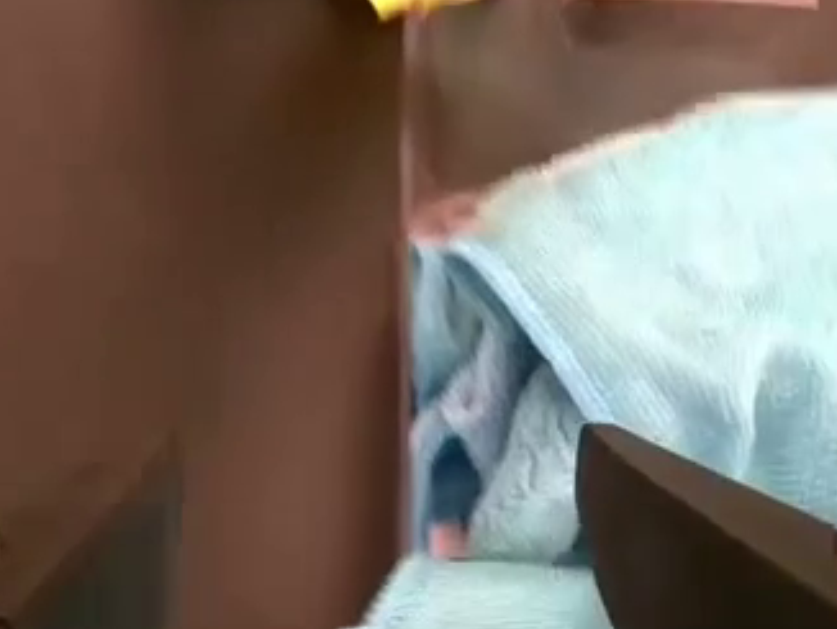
1. Between the soft blue towel at column 725, row 286 and the image centre, which has the larger pixel x-coordinate, the object or the centre?
the object
2. Suppose a camera move to centre the soft blue towel at column 725, row 286 is too large. Which side of centre will the soft blue towel at column 725, row 286 end up on, left or right?
left
